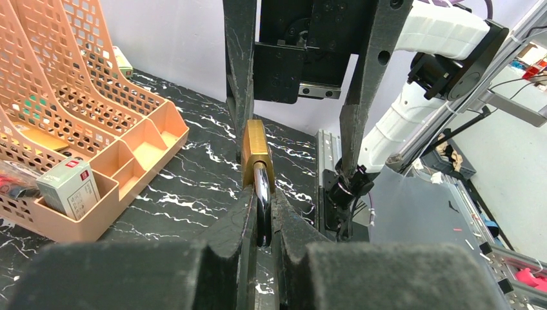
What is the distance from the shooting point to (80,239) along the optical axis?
395 millimetres

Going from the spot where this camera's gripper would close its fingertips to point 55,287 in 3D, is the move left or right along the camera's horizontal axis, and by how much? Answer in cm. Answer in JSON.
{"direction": "left", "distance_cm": 2.1}

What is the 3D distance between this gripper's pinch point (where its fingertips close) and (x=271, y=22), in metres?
0.129

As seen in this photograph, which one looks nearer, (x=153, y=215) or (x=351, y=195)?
(x=153, y=215)

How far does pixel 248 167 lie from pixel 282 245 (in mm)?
76

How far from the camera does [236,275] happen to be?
0.165 feet

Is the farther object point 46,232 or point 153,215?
point 153,215

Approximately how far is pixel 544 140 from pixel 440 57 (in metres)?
2.497

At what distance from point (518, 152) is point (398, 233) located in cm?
234.9

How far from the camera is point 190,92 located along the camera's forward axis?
0.824m

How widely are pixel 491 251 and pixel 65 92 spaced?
1.125 metres

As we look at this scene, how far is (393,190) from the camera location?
83.0 centimetres

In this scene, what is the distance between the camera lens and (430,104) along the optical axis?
48.9 cm

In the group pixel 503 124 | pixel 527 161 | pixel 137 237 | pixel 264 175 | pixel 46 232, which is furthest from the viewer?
pixel 503 124

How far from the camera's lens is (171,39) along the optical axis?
0.782 meters

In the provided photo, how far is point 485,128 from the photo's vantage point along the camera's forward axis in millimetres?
2623

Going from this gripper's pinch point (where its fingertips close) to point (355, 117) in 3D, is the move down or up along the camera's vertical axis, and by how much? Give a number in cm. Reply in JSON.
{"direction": "up", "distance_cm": 4.5}

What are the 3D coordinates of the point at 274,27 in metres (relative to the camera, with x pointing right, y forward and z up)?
(0.004, 0.205, 0.096)

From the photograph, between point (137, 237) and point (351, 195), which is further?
point (351, 195)

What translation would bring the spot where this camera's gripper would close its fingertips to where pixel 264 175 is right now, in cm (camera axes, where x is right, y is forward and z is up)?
(0.1, -0.9, 0.9)

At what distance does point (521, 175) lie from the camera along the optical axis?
2.206 m

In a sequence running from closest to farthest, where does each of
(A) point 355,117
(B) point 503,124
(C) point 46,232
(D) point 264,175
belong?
(D) point 264,175
(A) point 355,117
(C) point 46,232
(B) point 503,124

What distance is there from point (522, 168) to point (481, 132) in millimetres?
549

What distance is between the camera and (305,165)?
0.771 m

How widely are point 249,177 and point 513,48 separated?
83.7cm

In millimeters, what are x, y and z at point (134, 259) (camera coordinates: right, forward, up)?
(-16, 33, -12)

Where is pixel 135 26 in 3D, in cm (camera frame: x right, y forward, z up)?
(-37.3, 77.2, 36.7)
